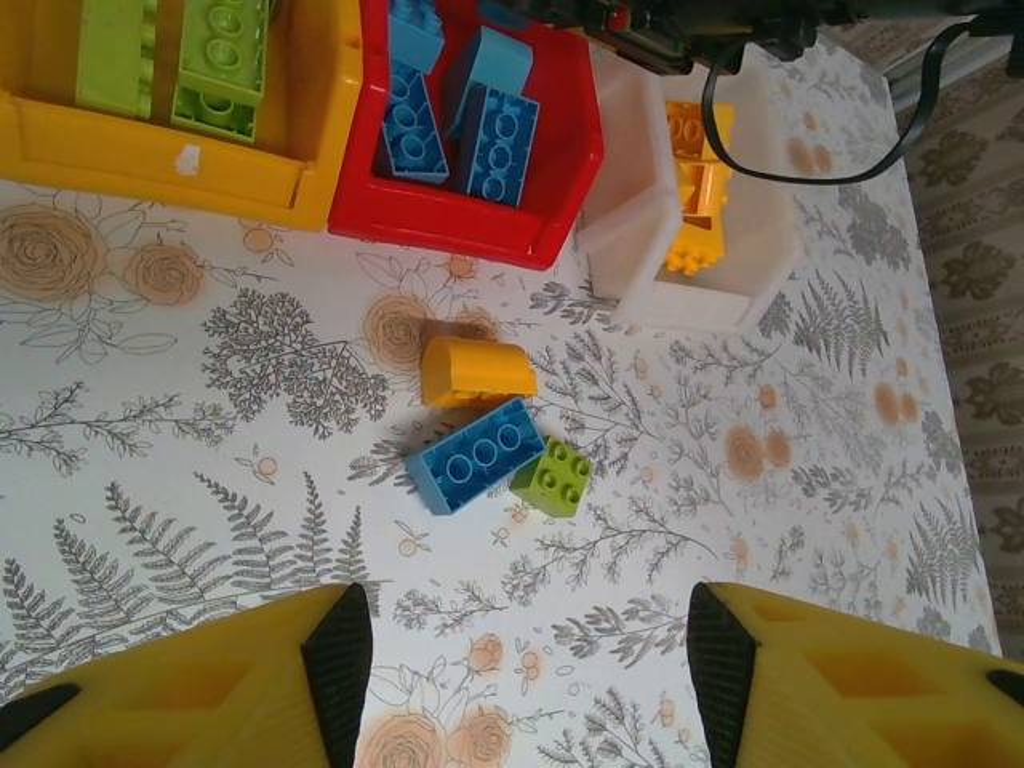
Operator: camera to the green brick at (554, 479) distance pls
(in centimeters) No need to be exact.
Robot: approx. 32 centimeters
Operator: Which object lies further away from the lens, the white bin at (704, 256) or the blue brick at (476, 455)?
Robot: the white bin
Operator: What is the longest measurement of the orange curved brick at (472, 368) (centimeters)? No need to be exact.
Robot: approx. 6 centimeters
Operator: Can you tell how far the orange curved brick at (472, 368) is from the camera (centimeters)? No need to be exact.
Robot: approx. 29 centimeters
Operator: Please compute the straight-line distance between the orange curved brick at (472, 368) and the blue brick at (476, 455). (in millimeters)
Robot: approx. 44 millimeters
